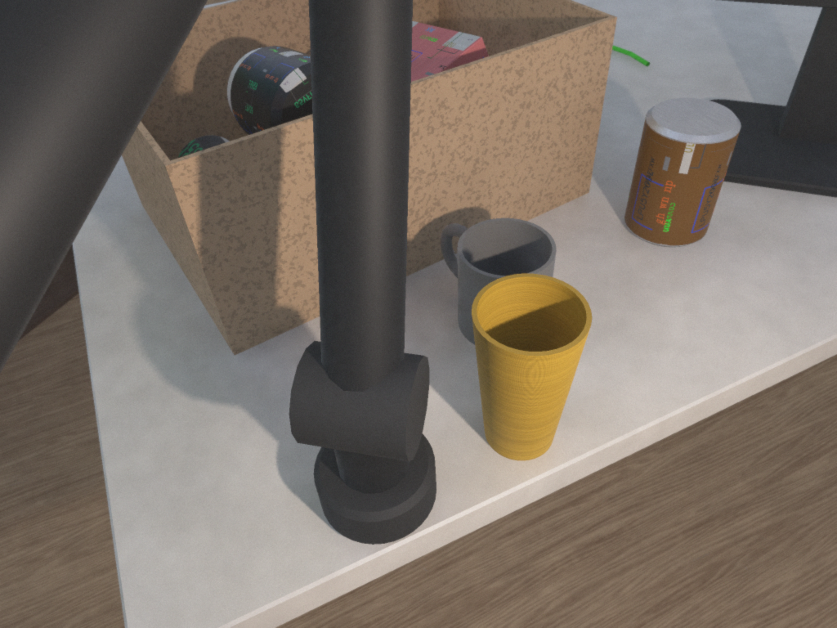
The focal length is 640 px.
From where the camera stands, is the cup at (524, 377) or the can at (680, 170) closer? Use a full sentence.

Of the cup at (524, 377) and the can at (680, 170), nearest the camera position is the cup.

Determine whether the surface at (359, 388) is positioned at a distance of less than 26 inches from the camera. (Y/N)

Y.

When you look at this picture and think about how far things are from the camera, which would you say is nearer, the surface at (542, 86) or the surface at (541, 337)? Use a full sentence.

For the surface at (542, 86) versus the surface at (541, 337), closer to the camera is the surface at (541, 337).

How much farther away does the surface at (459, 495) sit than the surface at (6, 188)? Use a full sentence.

Taking the surface at (6, 188) as the reference, the surface at (459, 495) is farther away by 10.7 inches.

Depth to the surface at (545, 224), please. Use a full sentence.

Looking through the camera, the surface at (545, 224) is about 24.1 inches away.

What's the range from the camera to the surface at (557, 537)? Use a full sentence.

Seen from the camera, the surface at (557, 537) lies at a depth of 42.4 inches.

